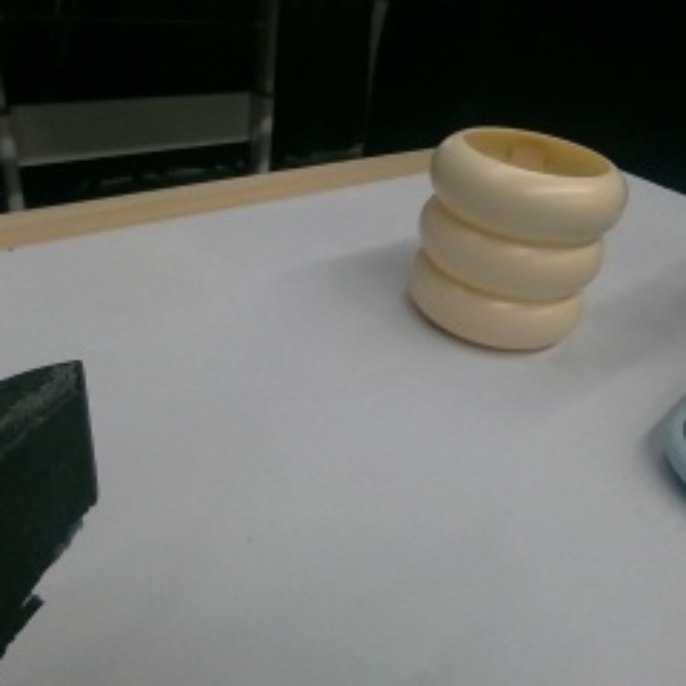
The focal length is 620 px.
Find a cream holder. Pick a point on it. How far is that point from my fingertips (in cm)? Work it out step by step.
Where the fingertips would meet: at (393, 384), depth: about 11.4 cm
Cream holder: at (524, 207), depth: about 29.5 cm
Ahead = object depth - fingertip depth = 29.5 - 11.4 = 18.1 cm
Right of the fingertips: about 7.8 cm
Down from the fingertips: about -7.2 cm
Straight-line distance = sqrt(ahead^2 + right^2 + down^2) = sqrt(18.1^2 + 7.8^2 + (-7.2)^2) = 21.0 cm
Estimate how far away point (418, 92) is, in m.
1.614
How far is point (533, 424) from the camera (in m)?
0.298
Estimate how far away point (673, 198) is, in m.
0.602
